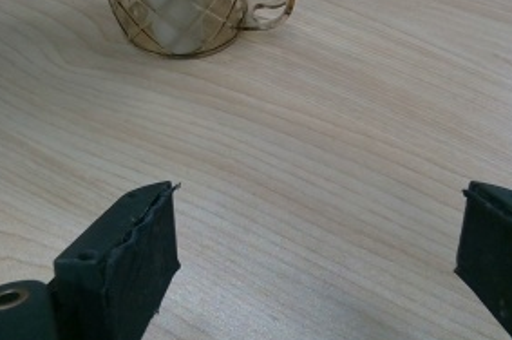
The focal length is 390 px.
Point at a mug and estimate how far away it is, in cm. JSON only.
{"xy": [183, 6], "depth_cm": 18.4}
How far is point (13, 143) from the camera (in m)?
0.166
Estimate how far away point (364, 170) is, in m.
0.170
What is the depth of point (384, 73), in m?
0.209
